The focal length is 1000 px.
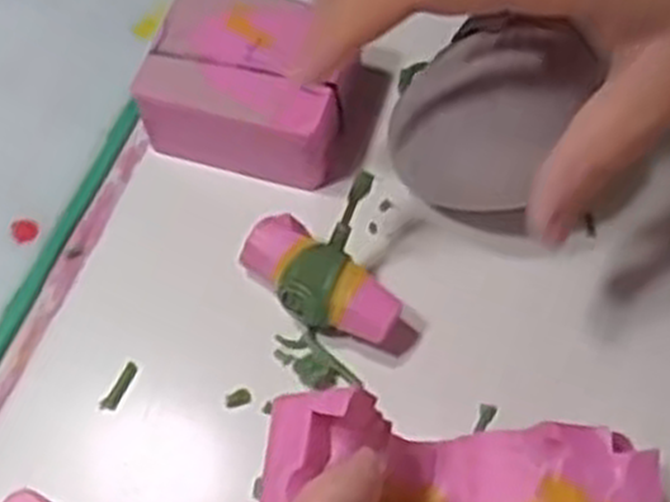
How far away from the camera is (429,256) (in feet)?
1.157

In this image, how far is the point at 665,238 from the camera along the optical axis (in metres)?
0.353

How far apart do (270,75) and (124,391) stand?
119 millimetres

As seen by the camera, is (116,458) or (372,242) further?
(372,242)

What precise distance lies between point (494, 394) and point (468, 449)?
0.126 ft

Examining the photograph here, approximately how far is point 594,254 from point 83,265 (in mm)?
181

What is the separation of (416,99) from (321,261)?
2.46 inches

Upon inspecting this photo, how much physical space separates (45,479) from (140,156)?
0.124m

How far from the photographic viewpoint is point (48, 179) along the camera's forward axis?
1.195ft

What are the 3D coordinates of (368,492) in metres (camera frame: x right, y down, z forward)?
(0.008, 0.059, 0.242)

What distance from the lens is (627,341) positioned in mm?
335

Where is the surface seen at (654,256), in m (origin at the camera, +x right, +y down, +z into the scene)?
(0.112, 0.002, 0.349)

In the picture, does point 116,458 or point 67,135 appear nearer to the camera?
point 116,458

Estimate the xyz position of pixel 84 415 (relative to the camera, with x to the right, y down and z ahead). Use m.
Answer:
(-0.083, 0.054, 0.331)

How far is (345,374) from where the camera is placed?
33.3 cm

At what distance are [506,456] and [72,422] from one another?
0.142 meters

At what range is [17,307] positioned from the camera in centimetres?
34.6

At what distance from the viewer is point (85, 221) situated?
1.194ft

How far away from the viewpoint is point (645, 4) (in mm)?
260

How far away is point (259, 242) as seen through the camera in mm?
341

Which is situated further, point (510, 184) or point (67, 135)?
point (67, 135)
